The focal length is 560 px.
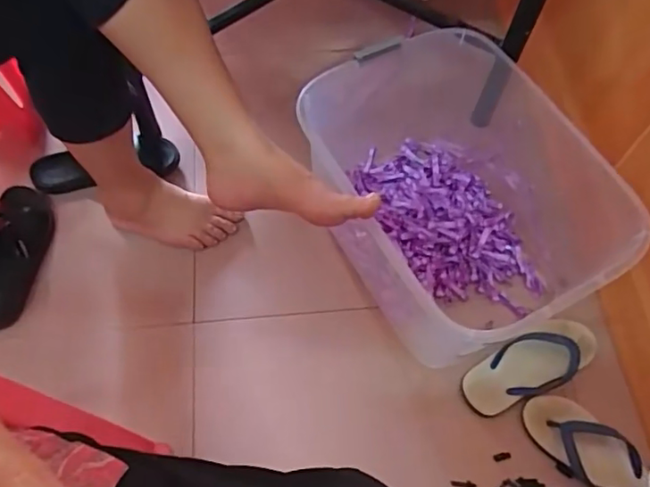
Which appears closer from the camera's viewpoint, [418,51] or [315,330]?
[315,330]

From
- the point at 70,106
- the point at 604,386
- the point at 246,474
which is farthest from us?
the point at 604,386

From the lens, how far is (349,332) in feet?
3.00

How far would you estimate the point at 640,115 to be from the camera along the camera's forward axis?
937mm

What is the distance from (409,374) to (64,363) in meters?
0.55

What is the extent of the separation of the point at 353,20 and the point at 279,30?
169 mm

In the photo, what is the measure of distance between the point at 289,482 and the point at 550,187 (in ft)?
2.71

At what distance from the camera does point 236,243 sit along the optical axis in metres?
0.98

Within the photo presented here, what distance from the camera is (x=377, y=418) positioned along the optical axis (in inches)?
34.67

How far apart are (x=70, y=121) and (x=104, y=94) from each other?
0.221 feet

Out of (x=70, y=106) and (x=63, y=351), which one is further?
(x=63, y=351)

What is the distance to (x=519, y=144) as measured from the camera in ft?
3.51

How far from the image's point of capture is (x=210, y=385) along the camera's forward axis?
0.89 metres

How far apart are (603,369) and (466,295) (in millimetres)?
238

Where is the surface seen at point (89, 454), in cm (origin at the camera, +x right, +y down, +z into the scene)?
(-17.6, 15.8, 41.8)

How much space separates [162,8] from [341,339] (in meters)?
0.56

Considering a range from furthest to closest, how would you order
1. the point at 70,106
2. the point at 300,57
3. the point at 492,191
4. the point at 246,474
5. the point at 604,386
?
the point at 300,57 → the point at 492,191 → the point at 604,386 → the point at 70,106 → the point at 246,474

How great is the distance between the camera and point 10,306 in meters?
0.88

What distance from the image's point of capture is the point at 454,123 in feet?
3.68

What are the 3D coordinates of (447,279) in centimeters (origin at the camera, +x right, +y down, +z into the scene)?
(20.6, 6.1, 93.2)

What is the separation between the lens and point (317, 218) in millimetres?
695

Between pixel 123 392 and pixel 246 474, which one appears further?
pixel 123 392

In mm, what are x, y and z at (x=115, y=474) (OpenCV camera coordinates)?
(-155, 171, 413)
